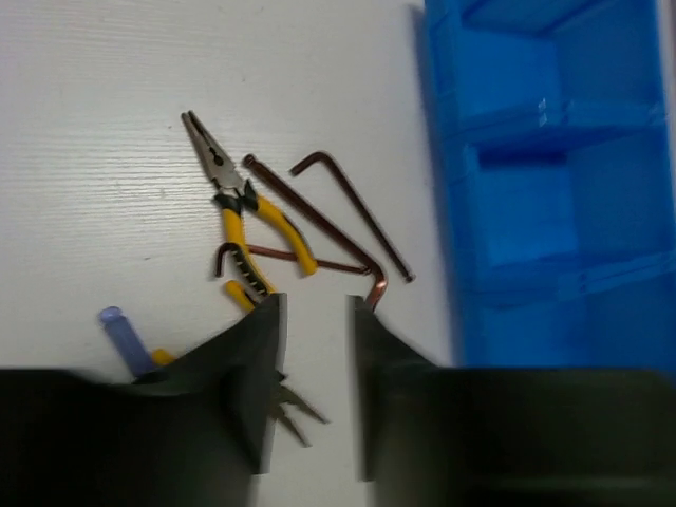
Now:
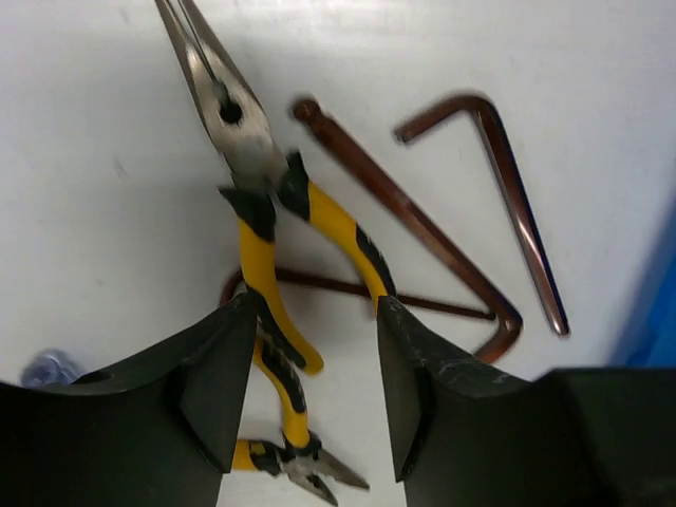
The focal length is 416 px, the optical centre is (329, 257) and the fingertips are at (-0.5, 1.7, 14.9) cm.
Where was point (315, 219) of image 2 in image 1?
[261, 210]
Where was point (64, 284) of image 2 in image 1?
[126, 260]
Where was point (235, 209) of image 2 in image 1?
[222, 205]
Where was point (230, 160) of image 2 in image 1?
[219, 182]
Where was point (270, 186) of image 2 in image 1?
[238, 194]
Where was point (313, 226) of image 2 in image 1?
[260, 216]
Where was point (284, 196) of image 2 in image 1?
[245, 199]
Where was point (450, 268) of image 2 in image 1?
[337, 243]
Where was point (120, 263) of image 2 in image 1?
[159, 246]
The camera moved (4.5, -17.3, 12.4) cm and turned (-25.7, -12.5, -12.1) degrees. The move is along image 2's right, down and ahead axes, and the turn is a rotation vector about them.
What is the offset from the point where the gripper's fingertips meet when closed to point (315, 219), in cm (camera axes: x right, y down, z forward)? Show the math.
Match in image 1: (261, 210)
Lens distortion: small
Corrected for the turn = (261, 210) rotated by (25.7, 12.5, 12.1) degrees = (385, -8)
Disparity in y = -8 - 219 = -227 px
Pixels from centre = -8 - 257 = -265 px
Depth = (focal length * move down - pixels from centre * move ahead) / disparity = (416 * (-17.3) - (-265) * 12.4) / (-227) = (-7196.8 - (-3286)) / (-227) = -3910.8 / (-227) = 17.2 cm
Right of the camera = (x - centre x) * depth / focal length = (315 - 329) * 17.2 / 416 = -0.6 cm
Down from the camera = (y - centre y) * depth / focal length = (219 - 257) * 17.2 / 416 = -1.6 cm
From the fingertips = (right, down, depth) - fingertips = (-0.6, -1.6, 17.2) - (-0.5, 1.7, 14.9) = (-0.1, -3.3, 2.3) cm
Would the fingertips close on that exact spot? no
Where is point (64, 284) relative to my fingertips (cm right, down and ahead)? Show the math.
Match in image 1: (126, 260)
Lens distortion: small
Corrected for the turn = (126, 260) rotated by (25.7, 12.5, 12.1) degrees = (237, 32)
Disparity in y = 32 - 284 = -252 px
Pixels from centre = 32 - 257 = -225 px
Depth = (focal length * move down - pixels from centre * move ahead) / disparity = (416 * (-17.3) - (-225) * 12.4) / (-252) = (-7196.8 - (-2790)) / (-252) = -4406.8 / (-252) = 17.5 cm
Right of the camera ≈ -11.3 cm
Down from the camera ≈ 1.2 cm
From the fingertips = (right, down, depth) - fingertips = (-11.3, 1.2, 17.5) - (-0.5, 1.7, 14.9) = (-10.8, -0.5, 2.6) cm
Would the fingertips close on that exact spot? no
